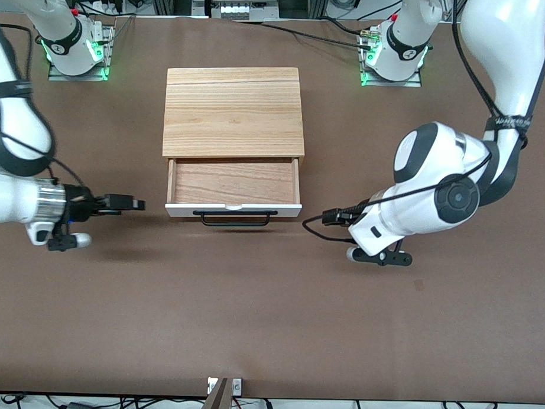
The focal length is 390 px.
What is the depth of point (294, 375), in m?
0.976
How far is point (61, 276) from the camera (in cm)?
105.8
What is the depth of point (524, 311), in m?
1.022
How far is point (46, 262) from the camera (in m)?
1.071
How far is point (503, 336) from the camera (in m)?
1.003
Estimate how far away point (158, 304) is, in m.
1.033
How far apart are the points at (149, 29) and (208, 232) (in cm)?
75.6
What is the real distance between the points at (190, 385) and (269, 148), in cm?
62.3
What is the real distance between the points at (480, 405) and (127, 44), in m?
1.476
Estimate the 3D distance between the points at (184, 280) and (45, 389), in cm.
43.2
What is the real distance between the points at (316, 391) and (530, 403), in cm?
53.0
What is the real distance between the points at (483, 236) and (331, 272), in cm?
45.1
